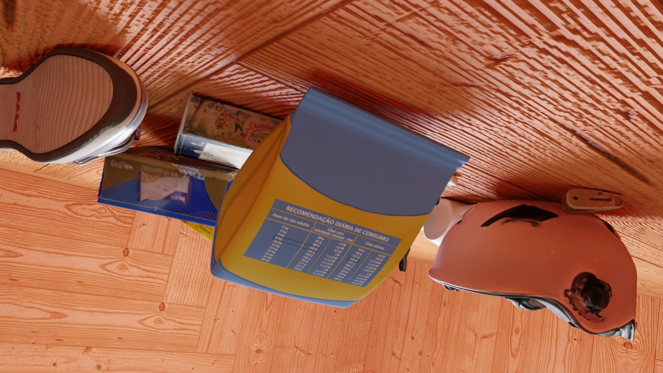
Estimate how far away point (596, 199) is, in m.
0.510
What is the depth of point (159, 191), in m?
0.621
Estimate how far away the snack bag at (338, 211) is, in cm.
43.0
